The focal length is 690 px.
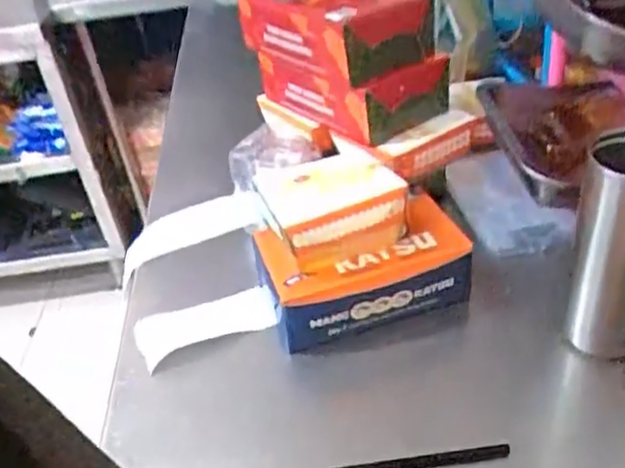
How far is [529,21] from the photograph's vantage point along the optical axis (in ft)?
2.884

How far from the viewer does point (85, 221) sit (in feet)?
6.016

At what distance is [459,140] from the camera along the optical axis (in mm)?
678

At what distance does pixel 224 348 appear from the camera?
60.9 cm

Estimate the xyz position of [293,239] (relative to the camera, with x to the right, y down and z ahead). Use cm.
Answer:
(-1.5, 0.5, 55.8)

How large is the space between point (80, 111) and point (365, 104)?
117.5cm

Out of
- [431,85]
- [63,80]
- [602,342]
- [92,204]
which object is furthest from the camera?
[92,204]

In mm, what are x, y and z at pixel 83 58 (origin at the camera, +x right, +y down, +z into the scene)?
(-519, -400, 1593)

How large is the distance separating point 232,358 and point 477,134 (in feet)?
1.273

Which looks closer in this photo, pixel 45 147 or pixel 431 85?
pixel 431 85

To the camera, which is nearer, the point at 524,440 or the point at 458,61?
the point at 524,440

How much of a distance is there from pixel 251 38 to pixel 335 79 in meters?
0.131

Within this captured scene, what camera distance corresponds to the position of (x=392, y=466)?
0.496 meters

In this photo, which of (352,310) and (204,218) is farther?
(204,218)

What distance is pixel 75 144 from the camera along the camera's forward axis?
5.481ft

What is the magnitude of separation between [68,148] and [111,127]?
0.365 ft

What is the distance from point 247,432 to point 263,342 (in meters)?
0.097

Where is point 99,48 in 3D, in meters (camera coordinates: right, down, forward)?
(-0.497, -0.434, 1.640)

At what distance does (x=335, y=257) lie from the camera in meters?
0.589

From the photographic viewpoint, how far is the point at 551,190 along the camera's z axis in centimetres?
60.0

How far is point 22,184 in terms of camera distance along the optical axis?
1781mm

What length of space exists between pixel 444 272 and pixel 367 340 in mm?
91

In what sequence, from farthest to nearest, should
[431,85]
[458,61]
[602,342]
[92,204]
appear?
[92,204]
[458,61]
[431,85]
[602,342]
